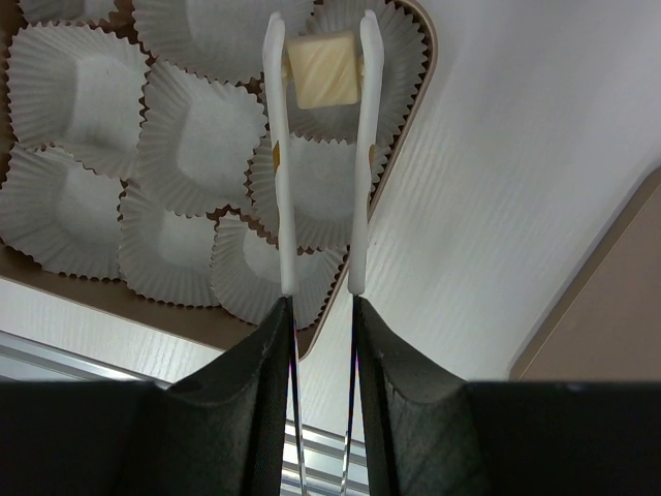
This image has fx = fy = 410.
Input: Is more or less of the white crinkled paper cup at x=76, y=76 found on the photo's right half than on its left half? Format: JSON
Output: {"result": "less"}
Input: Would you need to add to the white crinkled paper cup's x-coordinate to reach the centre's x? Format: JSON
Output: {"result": "yes"}
